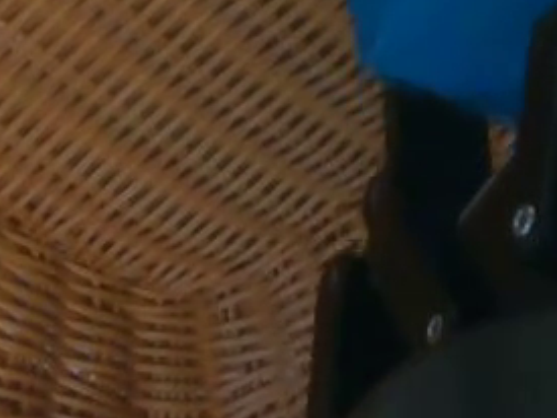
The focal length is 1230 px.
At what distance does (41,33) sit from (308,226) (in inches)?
3.87

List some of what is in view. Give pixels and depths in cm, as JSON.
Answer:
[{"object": "basket", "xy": [19, 92], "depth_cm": 32.9}]

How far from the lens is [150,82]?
0.325 meters

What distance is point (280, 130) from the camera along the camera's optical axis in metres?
0.337

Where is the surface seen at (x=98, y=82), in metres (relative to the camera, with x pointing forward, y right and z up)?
(0.326, -0.047, 0.033)

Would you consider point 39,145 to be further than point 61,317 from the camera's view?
No

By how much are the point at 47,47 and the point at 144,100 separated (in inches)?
1.12

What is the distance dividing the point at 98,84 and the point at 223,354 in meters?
0.109

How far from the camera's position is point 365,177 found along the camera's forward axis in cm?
34.8

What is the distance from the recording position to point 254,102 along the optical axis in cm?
32.8

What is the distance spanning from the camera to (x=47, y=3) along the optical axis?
0.308 m

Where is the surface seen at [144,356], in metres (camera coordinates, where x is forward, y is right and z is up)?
(0.394, -0.042, -0.046)

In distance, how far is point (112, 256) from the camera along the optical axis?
1.245 feet

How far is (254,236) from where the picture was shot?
0.372 meters

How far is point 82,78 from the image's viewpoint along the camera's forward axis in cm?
32.4

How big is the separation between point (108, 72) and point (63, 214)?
0.058m
